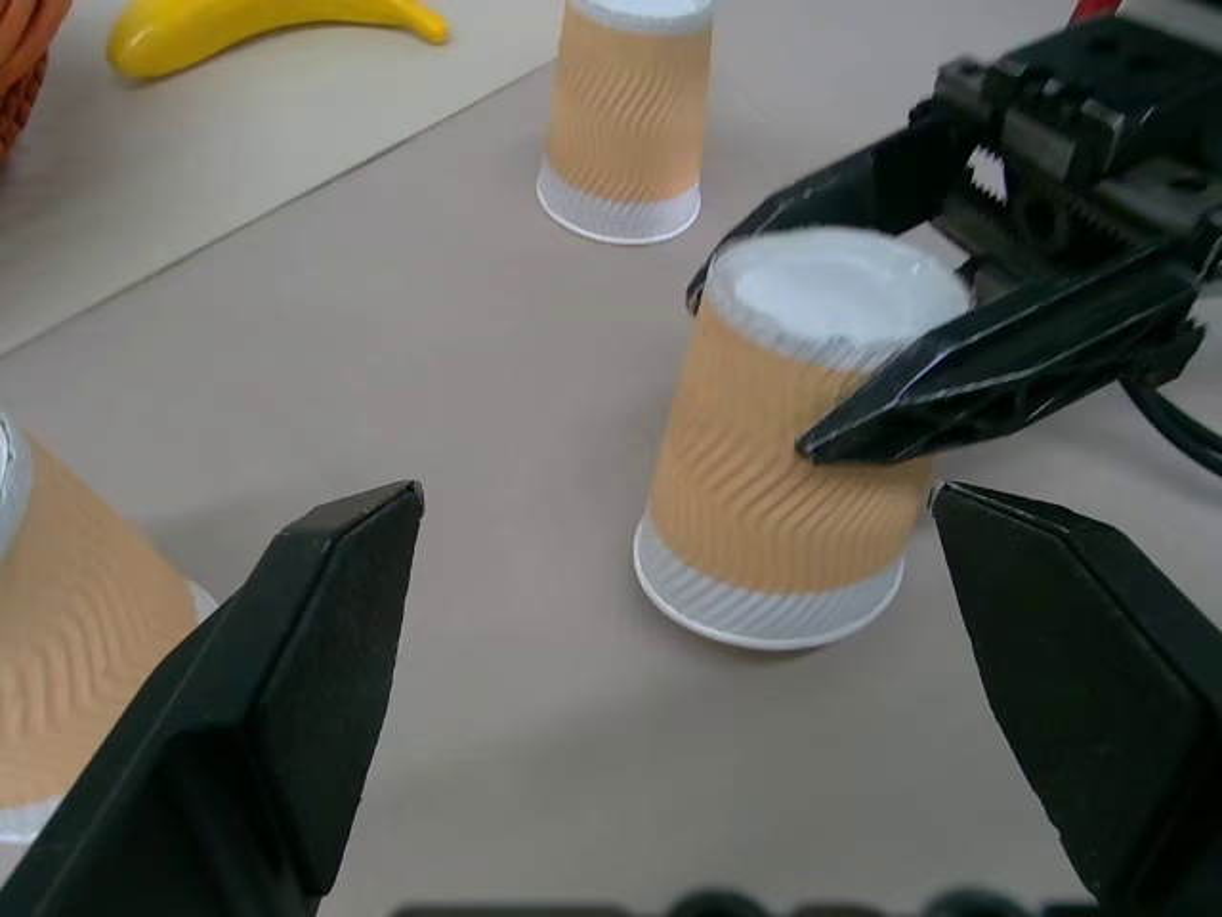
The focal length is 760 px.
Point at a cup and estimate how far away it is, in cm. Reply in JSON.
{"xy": [779, 459], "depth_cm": 15.5}
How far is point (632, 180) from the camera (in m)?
0.290
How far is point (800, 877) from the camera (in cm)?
16.6
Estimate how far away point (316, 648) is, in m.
0.068
